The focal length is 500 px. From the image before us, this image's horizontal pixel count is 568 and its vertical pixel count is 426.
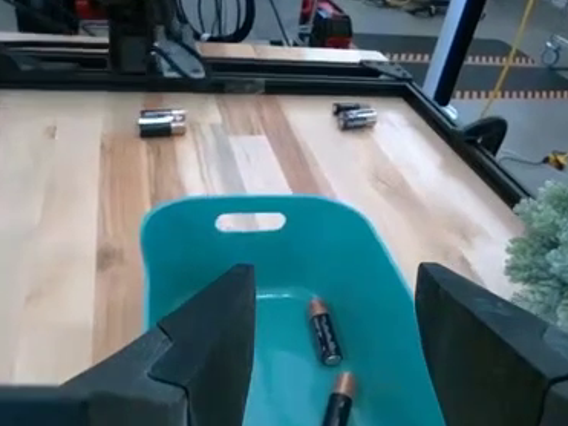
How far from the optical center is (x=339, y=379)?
0.303 m

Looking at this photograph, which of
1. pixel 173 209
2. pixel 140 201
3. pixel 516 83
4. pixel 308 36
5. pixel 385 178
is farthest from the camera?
pixel 516 83

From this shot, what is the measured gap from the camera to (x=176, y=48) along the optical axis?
24.85 inches

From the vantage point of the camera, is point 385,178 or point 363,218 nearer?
point 363,218

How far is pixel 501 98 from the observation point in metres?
2.988

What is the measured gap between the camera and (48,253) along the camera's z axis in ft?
1.207

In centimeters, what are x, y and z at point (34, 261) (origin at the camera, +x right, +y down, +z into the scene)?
(-18.1, 3.5, 36.0)

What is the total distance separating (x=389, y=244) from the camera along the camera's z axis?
437 mm

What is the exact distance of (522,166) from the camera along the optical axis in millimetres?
2347

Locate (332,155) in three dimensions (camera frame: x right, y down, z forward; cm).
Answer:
(5.4, -6.3, 54.6)

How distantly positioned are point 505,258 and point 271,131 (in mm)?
279

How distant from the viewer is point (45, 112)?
1.725 feet

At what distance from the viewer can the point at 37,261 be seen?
361 millimetres

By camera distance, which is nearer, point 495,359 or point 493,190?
point 495,359

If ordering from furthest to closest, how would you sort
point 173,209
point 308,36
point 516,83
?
point 516,83 → point 308,36 → point 173,209

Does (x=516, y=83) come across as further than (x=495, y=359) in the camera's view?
Yes

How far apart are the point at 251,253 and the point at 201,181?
0.146 metres

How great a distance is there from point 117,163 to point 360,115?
0.951 ft

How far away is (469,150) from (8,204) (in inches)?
18.73

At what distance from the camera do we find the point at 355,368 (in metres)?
0.317

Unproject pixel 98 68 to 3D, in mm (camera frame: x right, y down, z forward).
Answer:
(-224, -175, 595)

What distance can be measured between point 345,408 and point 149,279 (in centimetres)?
13.6

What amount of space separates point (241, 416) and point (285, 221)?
0.250m
